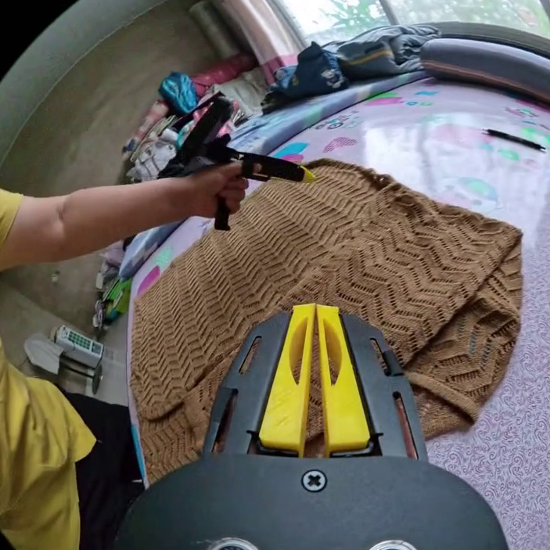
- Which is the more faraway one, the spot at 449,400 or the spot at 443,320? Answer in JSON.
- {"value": "spot at 443,320"}
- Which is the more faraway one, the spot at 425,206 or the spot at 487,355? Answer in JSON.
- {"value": "spot at 425,206"}
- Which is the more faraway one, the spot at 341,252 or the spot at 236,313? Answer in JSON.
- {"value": "spot at 236,313"}
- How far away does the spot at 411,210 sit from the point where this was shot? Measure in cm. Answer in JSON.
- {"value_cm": 23.7}
